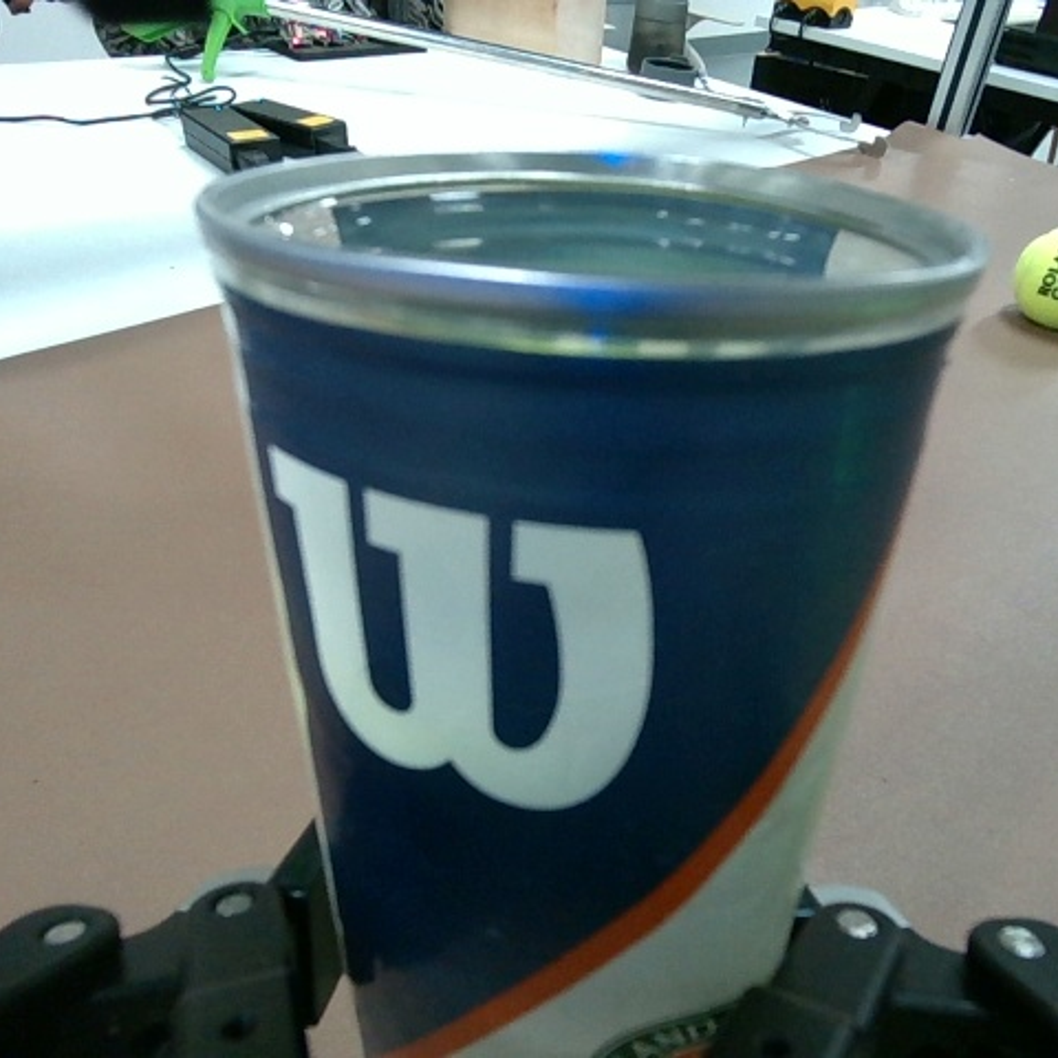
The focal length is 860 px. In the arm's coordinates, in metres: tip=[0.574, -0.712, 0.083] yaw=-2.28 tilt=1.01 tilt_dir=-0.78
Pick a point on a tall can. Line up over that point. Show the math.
Tall can: at (589, 408)
Going straight down, the gripper lands at: (526, 1043)
Gap right in the image ≈ -0.002 m
Gap up in the image ≈ -0.033 m (measured parallel to the ground, though from here the point appears above the landing spot)
Image right, in the arm's axes = (cos(yaw), sin(yaw)) = (cos(-2.28), sin(-2.28)) = (-0.651, -0.759)
Image up, in the arm's axes = (-sin(yaw), cos(yaw)) = (0.759, -0.651)
Move = gap right × image right + gap up × image up = -0.002 × (-0.651, -0.759) + (-0.033) × (0.759, -0.651) = (-0.024, 0.023) m
Target = tip + move = (0.574, -0.712) + (-0.024, 0.023) = (0.550, -0.689) m
Distance to move = √((-0.024)² + 0.023²) = 0.033 m
Lined up to begin with (within 0.02 m)? 0.033 ≥ 0.02, so no
